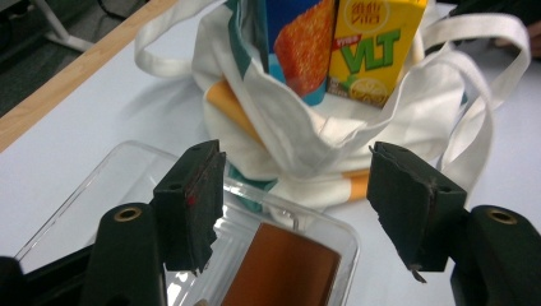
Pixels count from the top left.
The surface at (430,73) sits 210 mm from the camera.
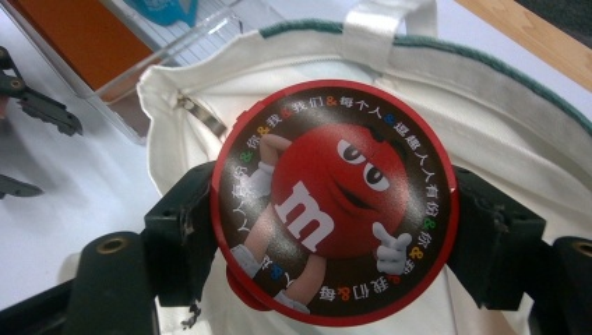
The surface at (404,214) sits 78 mm from the camera.
